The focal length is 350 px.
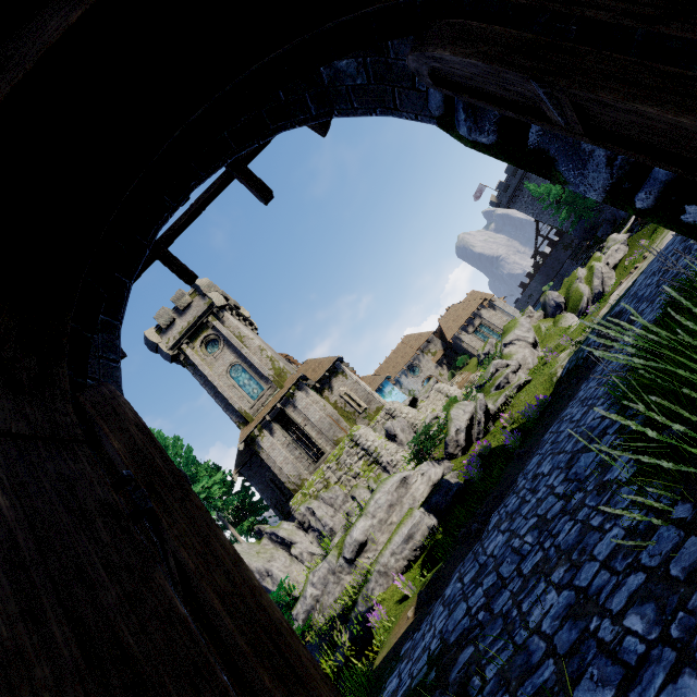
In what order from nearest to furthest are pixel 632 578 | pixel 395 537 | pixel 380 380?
1. pixel 632 578
2. pixel 395 537
3. pixel 380 380

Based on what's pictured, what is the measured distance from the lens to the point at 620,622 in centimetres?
225

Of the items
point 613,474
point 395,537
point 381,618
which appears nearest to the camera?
point 613,474

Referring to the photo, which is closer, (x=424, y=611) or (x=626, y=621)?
(x=626, y=621)

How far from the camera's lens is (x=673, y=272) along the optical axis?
9047 mm

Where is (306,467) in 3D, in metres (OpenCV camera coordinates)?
(-2.96, 8.40, 24.56)

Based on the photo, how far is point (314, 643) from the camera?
988cm

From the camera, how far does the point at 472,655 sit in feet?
12.0

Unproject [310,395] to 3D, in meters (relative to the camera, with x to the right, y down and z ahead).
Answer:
(-2.83, 3.56, 26.22)

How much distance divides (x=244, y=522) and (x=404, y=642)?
82.7 ft

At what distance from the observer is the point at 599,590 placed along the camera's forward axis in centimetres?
267

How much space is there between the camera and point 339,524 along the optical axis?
20141mm

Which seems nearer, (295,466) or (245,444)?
(295,466)

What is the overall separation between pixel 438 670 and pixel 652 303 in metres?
9.48

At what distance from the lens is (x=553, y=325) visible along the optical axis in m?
23.3

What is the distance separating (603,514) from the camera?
346 centimetres

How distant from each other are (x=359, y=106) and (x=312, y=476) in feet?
79.1

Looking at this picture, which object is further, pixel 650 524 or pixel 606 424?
pixel 606 424

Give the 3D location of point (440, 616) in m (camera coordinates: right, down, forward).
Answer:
(1.43, 4.18, 5.42)

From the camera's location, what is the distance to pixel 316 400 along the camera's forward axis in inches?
1024

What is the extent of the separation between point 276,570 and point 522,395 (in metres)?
16.3

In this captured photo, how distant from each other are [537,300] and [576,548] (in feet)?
221

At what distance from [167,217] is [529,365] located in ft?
67.7
